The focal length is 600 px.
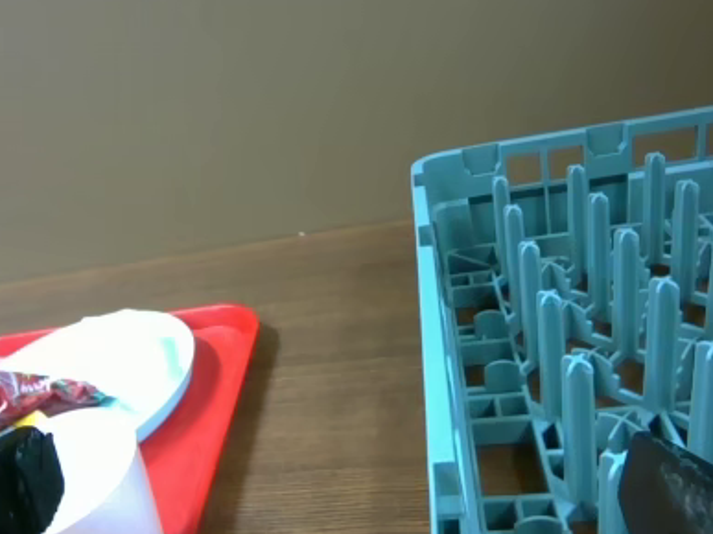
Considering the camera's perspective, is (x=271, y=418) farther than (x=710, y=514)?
Yes

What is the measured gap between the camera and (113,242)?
0.660 m

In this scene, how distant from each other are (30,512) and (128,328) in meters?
0.435

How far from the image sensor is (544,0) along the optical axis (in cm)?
52.7

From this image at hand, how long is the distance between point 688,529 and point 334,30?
21.03 inches

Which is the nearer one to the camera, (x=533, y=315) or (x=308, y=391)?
(x=533, y=315)

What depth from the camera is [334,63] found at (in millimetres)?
560

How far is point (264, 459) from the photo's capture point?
364 millimetres

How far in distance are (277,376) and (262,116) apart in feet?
0.911

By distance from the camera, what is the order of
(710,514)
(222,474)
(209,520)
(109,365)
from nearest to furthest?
(710,514) → (209,520) → (222,474) → (109,365)

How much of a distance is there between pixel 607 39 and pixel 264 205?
36.7cm

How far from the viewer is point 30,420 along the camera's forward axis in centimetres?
36.0

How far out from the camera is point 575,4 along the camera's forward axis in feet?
1.731

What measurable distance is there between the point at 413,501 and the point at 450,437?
0.122 metres

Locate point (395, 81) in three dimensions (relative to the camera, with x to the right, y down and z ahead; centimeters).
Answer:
(3.7, -17.8, 56.6)

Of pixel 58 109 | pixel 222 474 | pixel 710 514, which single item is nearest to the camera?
pixel 710 514

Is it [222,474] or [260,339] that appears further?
[260,339]

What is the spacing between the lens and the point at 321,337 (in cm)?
46.7

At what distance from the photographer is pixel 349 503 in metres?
0.324

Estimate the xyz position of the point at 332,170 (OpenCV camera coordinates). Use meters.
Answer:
(-0.025, -0.100, 0.611)

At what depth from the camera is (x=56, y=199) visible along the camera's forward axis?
25.19 inches

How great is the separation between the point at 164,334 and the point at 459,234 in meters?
0.252

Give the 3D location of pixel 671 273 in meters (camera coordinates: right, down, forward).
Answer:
(0.208, 0.004, 0.401)
